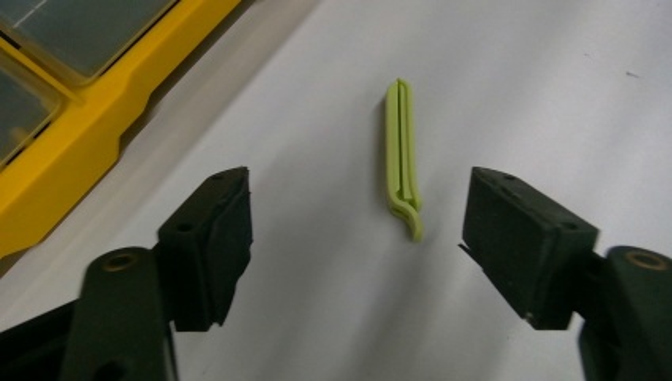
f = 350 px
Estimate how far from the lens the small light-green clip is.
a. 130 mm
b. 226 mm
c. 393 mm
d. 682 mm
a

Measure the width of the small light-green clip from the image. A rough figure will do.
11 mm

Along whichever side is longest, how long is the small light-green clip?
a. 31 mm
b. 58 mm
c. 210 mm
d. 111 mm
b

